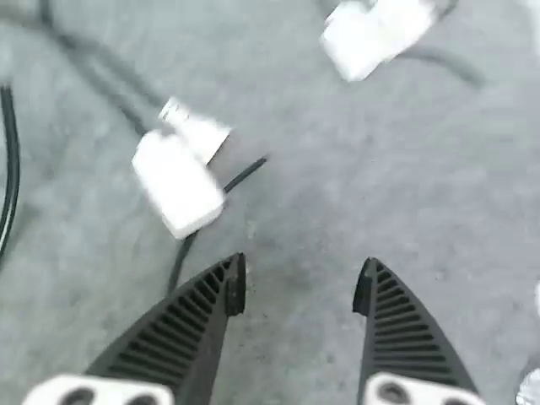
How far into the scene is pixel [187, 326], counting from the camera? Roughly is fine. Estimated at 9 cm.
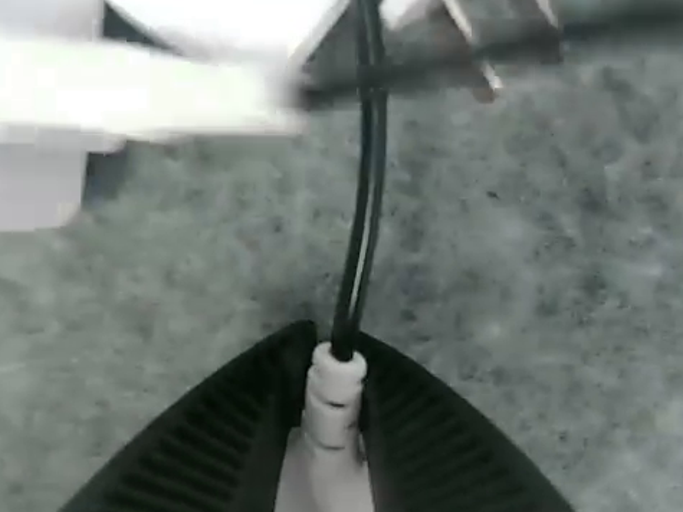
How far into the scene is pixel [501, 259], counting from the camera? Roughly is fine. Estimated at 13 cm.
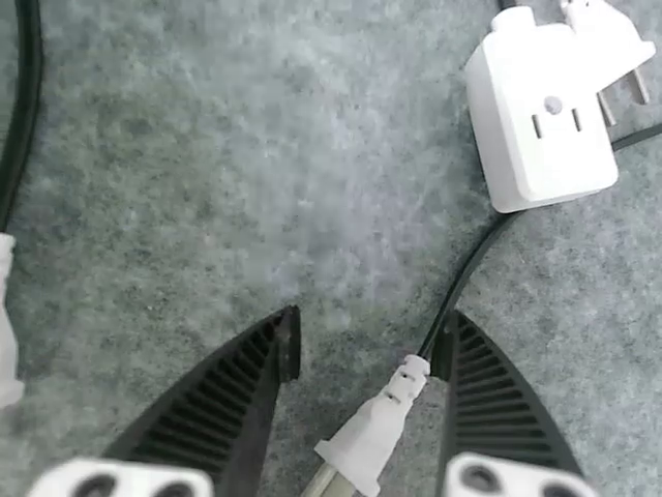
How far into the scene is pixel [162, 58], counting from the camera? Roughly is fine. Estimated at 13 cm.
